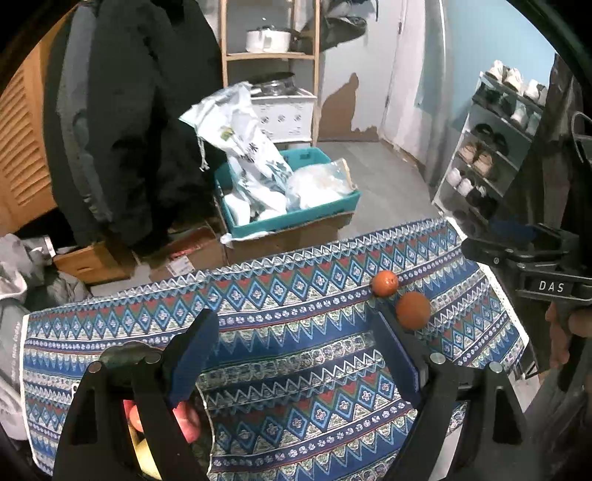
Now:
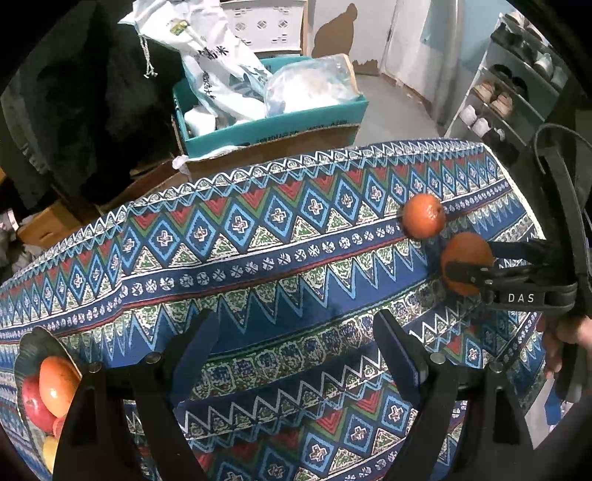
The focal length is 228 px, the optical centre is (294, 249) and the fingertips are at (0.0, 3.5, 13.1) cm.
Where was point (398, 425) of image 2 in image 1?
[368, 403]
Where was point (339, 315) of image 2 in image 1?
[332, 339]
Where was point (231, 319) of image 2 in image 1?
[275, 339]
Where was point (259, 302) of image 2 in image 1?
[290, 331]
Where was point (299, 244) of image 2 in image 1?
[310, 302]
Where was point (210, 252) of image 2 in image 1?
[262, 304]
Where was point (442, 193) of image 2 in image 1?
[404, 265]
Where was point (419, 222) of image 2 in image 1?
[380, 288]
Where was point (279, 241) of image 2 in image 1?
[300, 300]
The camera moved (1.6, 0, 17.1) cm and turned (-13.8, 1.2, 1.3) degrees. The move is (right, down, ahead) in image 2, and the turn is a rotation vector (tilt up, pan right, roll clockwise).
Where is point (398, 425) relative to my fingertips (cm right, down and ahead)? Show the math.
In image 1: (368, 403)
Lens distortion: too large to triangulate
Estimated depth: about 13.5 cm
Right of the camera: about 8.9 cm
Down from the camera: about 15.0 cm
Offset = (right, down, depth) - fingertips = (8.9, 15.0, 13.5) - (0.0, 3.5, 13.1) = (8.9, 11.5, 0.4) cm
Is that point where the fingertips would close? no
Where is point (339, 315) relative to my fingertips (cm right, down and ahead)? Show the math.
In image 1: (332, 339)
Lens distortion: too large to triangulate
Estimated depth: about 18.1 cm
Right of the camera: about 3.8 cm
Down from the camera: about 5.4 cm
Offset = (right, down, depth) - fingertips = (3.8, 5.4, 18.1) - (0.0, 3.5, 13.1) = (3.8, 1.9, 5.0) cm
Is that point where the fingertips would close? no
